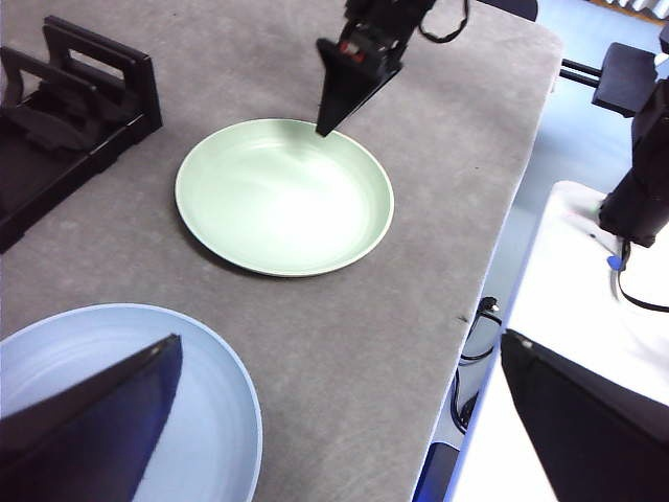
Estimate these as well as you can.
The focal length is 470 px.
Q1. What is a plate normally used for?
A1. It is normally used for serving or eating food.

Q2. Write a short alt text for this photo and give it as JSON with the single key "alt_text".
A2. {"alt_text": "Two pale plates and a black rack on a grey table, with dark robotic grippers in view"}

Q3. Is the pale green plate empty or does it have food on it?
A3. Empty

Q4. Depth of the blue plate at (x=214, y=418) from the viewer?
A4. Around 12.7in.

